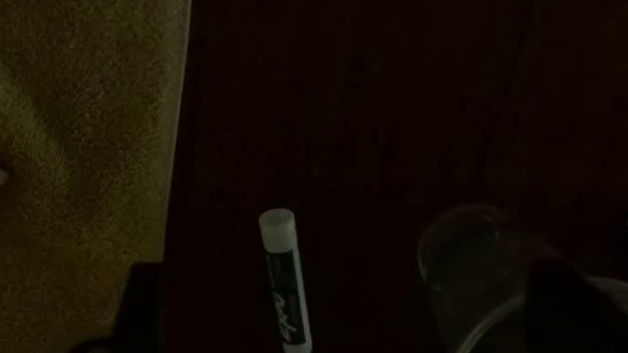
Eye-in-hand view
Guess how far the marker at pixel 284,291 is from the lens.
14.3 in
Does the spot at 402,313 lie beyond 8.7 in of the camera? True or false?
true
What is the depth value of the spot at 480,194?
14.9 in
Which of these is closer to the viewer: the spot at 475,252 or the spot at 114,99?
the spot at 114,99
Quick one: depth of the spot at 416,150?
14.2 in
Can you tell how far the spot at 395,200 is from the camera?
14.6 in
Distance from the marker at pixel 284,291 to the spot at 416,150?
4.0 in
